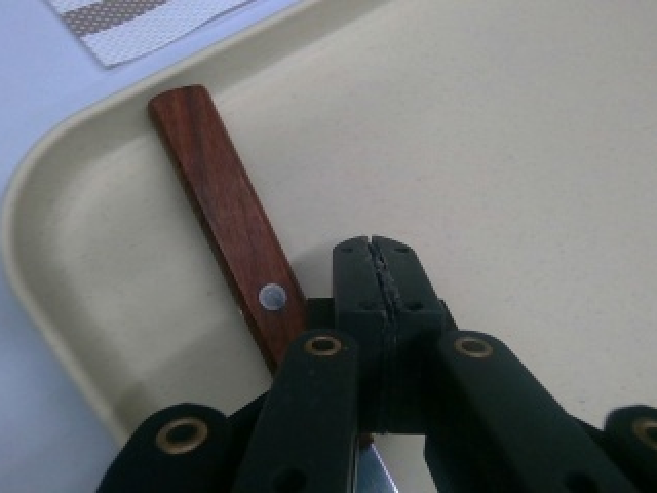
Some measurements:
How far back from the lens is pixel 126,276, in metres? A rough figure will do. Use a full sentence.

Looking through the camera, pixel 126,276 is about 0.11 metres away.

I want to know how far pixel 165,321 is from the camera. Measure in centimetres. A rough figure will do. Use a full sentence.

Seen from the camera, pixel 165,321 lies at a depth of 11 centimetres.

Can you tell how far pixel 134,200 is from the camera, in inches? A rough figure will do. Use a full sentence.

Along the camera's viewing axis, pixel 134,200 is 5 inches out.

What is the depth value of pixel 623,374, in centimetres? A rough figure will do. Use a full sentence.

Pixel 623,374 is at a depth of 12 centimetres.

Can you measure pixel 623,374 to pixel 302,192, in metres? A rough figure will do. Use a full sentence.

Going straight from pixel 623,374 to pixel 302,192 covers 0.10 metres.

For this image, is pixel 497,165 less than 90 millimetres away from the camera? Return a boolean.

False

